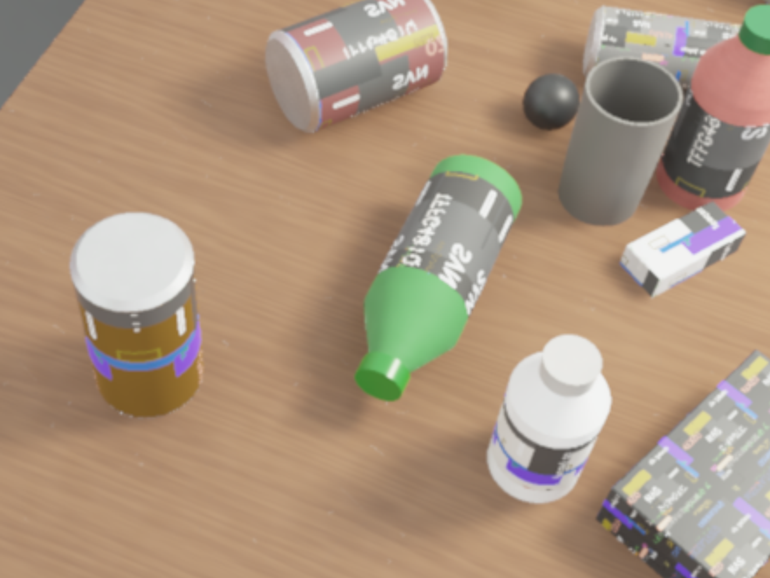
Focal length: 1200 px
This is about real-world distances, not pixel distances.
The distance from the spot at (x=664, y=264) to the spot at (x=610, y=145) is 3.4 inches.
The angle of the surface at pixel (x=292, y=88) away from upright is 0 degrees.
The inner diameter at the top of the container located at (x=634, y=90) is 2.2 inches.
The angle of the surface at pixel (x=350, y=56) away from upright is 53 degrees.
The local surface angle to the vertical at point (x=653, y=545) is 0 degrees.
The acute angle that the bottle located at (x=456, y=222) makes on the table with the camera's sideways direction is 67 degrees.
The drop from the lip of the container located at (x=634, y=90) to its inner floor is 3.9 inches.
